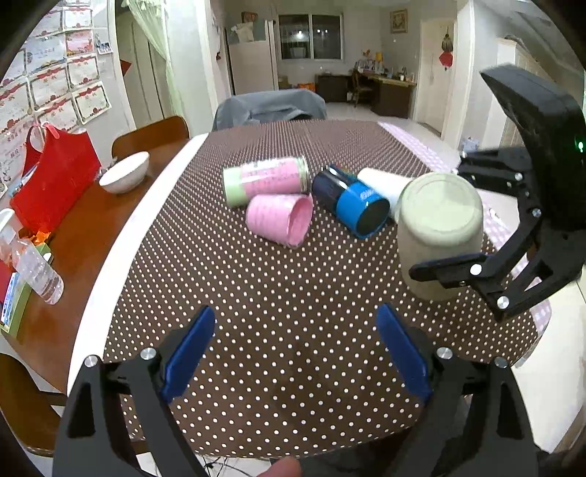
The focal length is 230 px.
Measured from the camera's view, what's the offset of the blue-black can @ (357, 206) from the pink cup @ (281, 219) in left/right, up/down and forward/back? Give it in inches.
Answer: 3.7 inches right, 0.7 inches up, 0.2 inches forward
Is the pink cup more than 1.2 inches wide from edge to edge?
Answer: yes
So if the white bowl @ (110, 182) were to go to where the pink cup @ (281, 219) is, what's that move in the camera's left/right, up/down and forward/back? Give it in inches.
Answer: 17.9 inches right, 5.1 inches down, 5.9 inches back
